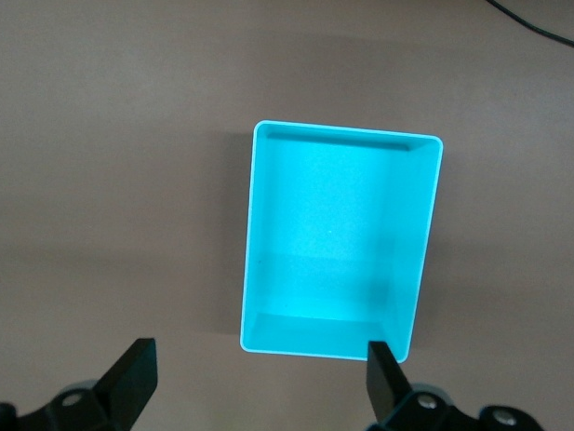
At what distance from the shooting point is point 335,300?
1.966ft

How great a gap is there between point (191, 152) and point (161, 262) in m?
0.189

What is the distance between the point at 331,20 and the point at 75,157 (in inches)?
17.50

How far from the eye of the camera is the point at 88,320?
2.012ft

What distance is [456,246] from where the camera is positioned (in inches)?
22.99

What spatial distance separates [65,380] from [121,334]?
0.140 m

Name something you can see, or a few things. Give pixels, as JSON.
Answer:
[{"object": "bin", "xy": [259, 262]}]

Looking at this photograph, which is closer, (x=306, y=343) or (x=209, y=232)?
(x=306, y=343)

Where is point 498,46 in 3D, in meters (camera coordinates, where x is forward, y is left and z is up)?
(0.529, -0.314, 0.252)

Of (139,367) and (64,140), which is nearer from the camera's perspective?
(139,367)

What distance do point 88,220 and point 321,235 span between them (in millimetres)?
377

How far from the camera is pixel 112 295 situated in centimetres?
60.4

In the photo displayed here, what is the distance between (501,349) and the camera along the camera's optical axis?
0.616m

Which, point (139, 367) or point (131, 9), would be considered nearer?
point (139, 367)

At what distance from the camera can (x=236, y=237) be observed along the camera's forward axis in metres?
0.584

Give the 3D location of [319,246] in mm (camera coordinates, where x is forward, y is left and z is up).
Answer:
(584, -53, -50)

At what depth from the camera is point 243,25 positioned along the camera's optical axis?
20.75 inches

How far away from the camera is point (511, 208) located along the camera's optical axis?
57.2 cm
